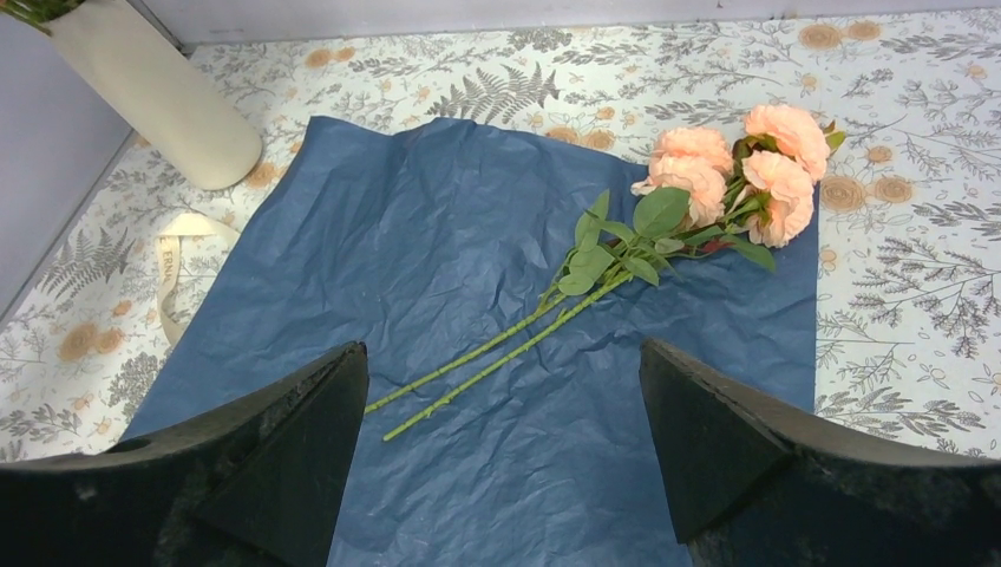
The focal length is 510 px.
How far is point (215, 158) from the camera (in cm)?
57.4
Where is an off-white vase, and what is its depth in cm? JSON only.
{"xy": [164, 97], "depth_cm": 50.5}
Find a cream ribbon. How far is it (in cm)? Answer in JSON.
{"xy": [192, 225], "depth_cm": 57.4}
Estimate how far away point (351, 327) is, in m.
0.476
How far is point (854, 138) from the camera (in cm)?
45.9
